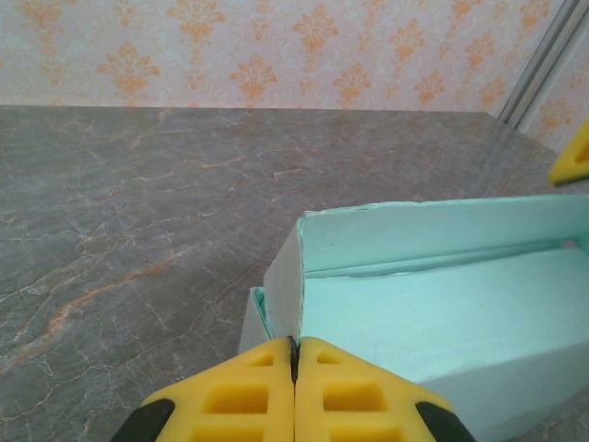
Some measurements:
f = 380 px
Query: the camera and the spot at (558, 321) less than 0.2m apart?
A: No
B: Yes
Result: B
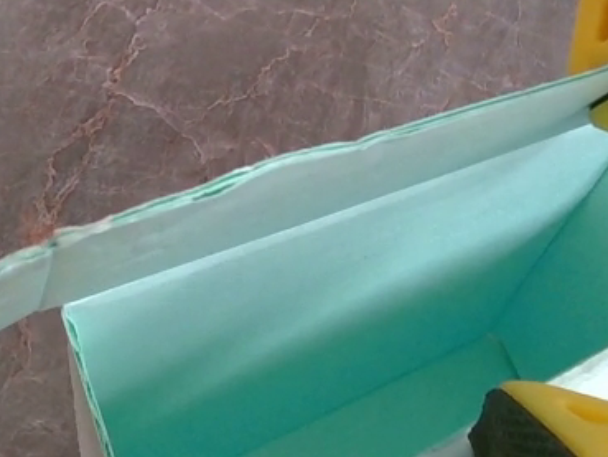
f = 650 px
Query: the camera and the spot at (251, 10) less than 0.2m apart?
A: No
B: Yes
Result: A
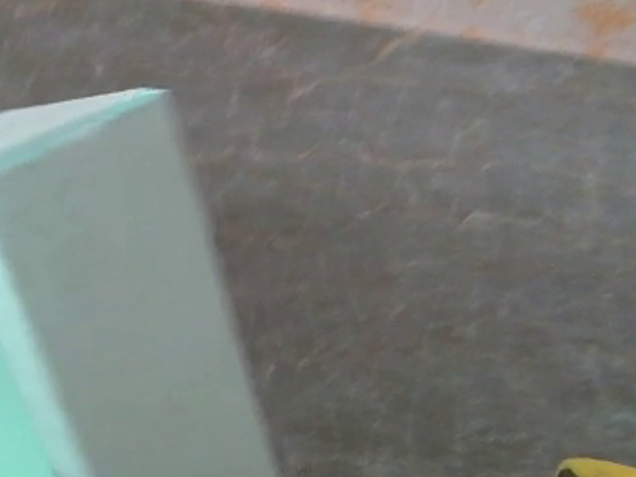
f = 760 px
Query: the camera and the spot at (518, 39) less than 0.3m apart?
A: No
B: Yes
Result: A
